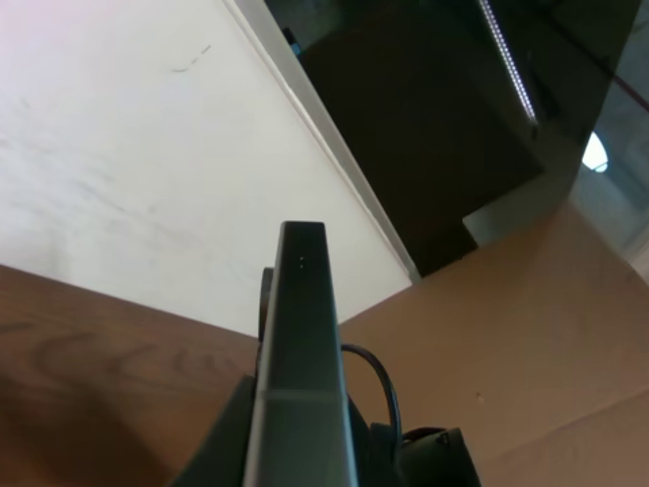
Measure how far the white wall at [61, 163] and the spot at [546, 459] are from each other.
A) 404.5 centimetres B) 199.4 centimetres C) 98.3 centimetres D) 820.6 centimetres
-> C
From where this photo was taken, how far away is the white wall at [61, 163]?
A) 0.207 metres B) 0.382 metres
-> B
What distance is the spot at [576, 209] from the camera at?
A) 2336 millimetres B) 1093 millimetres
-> B
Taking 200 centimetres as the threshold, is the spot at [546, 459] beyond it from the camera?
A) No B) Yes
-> A
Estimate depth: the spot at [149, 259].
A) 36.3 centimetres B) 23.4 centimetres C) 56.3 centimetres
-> C
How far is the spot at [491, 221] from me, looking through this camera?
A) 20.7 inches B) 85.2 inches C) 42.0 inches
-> C
